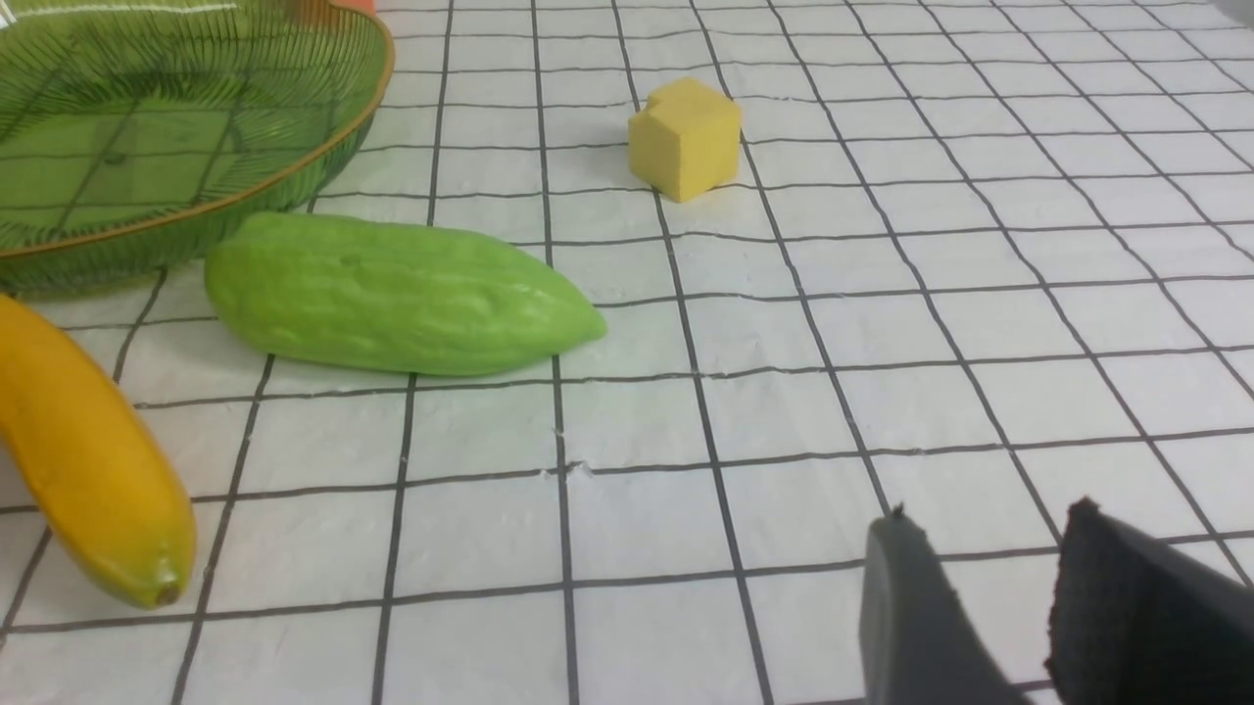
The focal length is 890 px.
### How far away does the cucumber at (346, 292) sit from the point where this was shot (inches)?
10.9

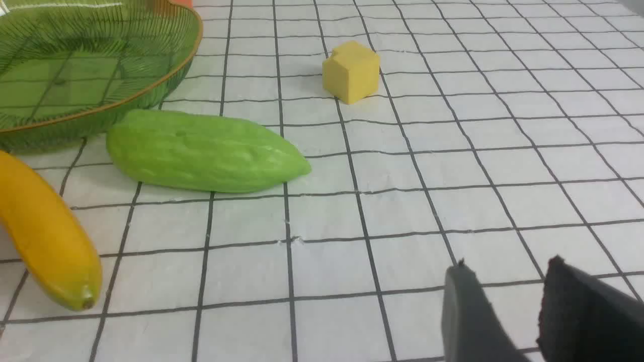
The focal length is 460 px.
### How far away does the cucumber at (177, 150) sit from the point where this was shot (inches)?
11.0

